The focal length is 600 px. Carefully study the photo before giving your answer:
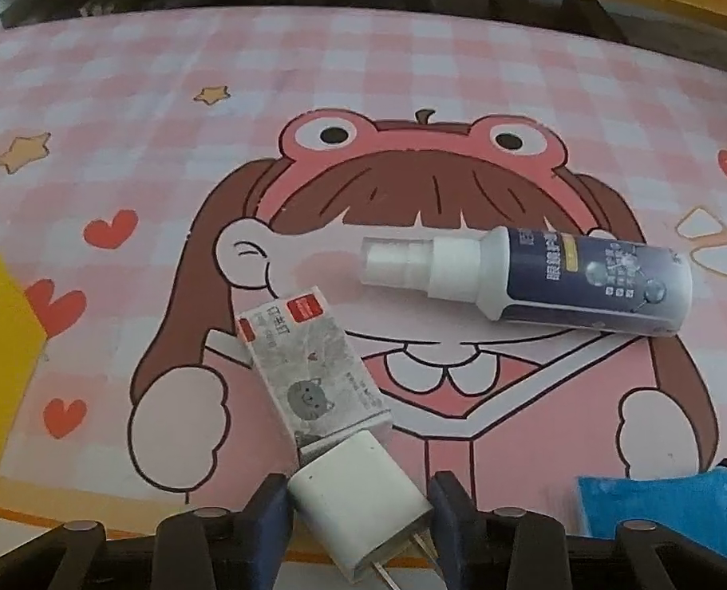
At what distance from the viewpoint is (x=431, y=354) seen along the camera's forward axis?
8.05 inches

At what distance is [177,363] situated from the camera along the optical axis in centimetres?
20.0

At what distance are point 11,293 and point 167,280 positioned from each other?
6.3 cm

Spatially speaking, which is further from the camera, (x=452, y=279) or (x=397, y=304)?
(x=397, y=304)

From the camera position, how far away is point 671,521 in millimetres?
149

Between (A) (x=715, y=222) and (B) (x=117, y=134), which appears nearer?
(A) (x=715, y=222)

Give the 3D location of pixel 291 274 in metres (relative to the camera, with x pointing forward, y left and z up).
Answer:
(0.227, 0.027, 0.008)

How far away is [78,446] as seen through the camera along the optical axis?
0.178 m

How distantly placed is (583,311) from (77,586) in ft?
0.565

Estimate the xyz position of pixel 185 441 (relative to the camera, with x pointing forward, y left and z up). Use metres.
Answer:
(0.181, 0.057, -0.046)

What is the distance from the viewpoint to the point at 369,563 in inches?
5.21

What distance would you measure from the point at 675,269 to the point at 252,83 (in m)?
0.242

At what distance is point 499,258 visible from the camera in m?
0.193

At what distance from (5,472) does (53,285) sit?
83 millimetres

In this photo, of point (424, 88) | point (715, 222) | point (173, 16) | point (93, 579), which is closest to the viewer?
point (93, 579)

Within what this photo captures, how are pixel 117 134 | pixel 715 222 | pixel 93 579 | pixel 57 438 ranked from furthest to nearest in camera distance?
pixel 117 134, pixel 715 222, pixel 57 438, pixel 93 579

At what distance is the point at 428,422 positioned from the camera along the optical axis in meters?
0.187

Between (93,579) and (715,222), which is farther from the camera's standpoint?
(715,222)

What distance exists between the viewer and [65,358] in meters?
0.200

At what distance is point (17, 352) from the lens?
185 millimetres

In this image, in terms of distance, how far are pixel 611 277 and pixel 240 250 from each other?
0.141m

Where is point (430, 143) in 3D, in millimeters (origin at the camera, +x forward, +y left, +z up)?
(285, -33, 74)

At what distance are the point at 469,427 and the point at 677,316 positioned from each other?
0.281 feet
